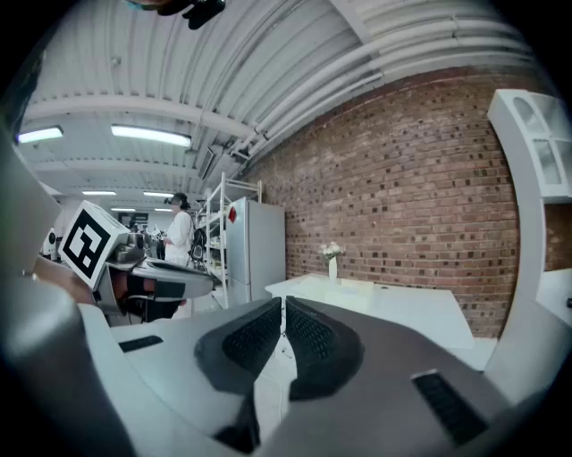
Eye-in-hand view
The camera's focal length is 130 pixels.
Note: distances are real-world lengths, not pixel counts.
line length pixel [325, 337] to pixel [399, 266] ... 1.10 m.
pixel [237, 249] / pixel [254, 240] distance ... 0.21 m.
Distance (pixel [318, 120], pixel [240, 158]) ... 1.44 m.
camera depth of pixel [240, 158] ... 2.14 m.
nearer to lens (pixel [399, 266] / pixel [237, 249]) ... Pixel [399, 266].
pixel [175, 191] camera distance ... 3.77 m.
